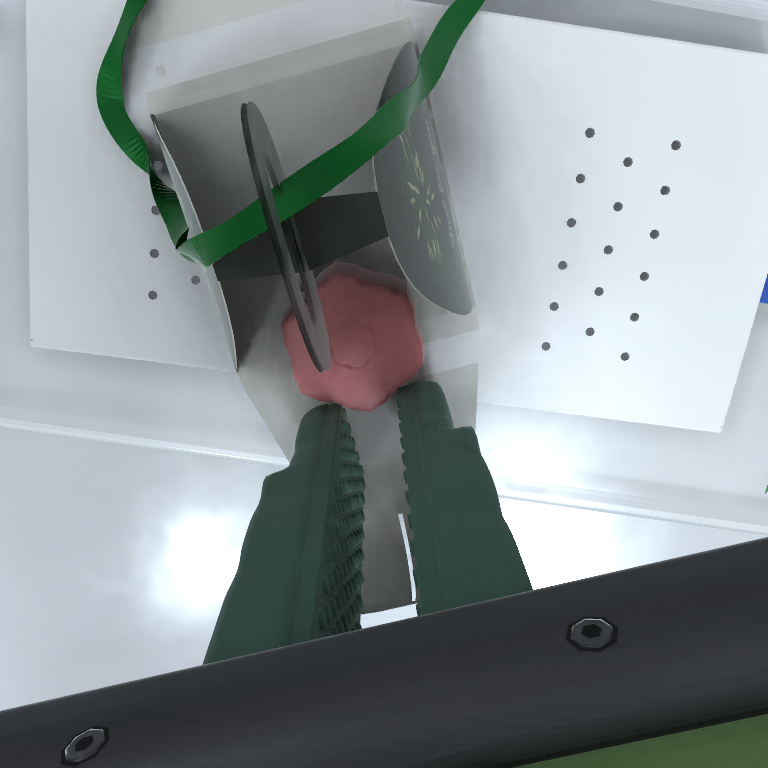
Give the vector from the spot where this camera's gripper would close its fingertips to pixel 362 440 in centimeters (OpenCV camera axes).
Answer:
(-0.5, 0.2, 0.9)

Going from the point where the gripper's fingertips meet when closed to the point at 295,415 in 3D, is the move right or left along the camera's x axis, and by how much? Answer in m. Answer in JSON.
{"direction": "left", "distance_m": 0.024}

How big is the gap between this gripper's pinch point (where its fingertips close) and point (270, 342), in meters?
0.04

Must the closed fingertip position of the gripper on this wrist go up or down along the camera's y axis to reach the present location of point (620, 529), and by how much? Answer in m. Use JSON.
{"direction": "down", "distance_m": 0.036}

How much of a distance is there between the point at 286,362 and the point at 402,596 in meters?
0.07

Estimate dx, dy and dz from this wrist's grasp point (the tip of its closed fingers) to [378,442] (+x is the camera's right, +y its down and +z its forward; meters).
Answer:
(-0.001, 0.003, 0.009)

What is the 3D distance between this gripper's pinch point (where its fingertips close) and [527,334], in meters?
0.05

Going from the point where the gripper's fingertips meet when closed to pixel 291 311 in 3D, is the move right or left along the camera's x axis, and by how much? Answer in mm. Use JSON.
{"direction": "left", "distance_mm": 21}

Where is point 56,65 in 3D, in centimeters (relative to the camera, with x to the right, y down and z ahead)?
(-7.9, -7.7, 16.7)

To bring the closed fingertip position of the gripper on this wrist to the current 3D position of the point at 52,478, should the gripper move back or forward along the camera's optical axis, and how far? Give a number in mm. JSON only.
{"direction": "forward", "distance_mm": 43}

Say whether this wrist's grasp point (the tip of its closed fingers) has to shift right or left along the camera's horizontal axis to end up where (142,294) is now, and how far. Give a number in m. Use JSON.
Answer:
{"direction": "left", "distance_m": 0.063}

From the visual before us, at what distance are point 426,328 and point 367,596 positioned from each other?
7.2 centimetres

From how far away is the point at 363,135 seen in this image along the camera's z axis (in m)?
0.12

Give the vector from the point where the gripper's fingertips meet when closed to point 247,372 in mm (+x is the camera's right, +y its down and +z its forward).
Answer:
(-36, -17, 4)

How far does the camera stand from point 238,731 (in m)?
0.07

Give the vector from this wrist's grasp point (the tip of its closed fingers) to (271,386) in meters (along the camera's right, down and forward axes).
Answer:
(-0.030, -0.013, 0.006)

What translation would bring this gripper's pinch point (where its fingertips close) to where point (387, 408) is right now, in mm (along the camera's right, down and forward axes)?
(2, -7, 7)

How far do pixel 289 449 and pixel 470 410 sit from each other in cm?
5.2

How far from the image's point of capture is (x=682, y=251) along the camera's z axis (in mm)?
181

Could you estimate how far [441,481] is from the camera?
12.3 cm
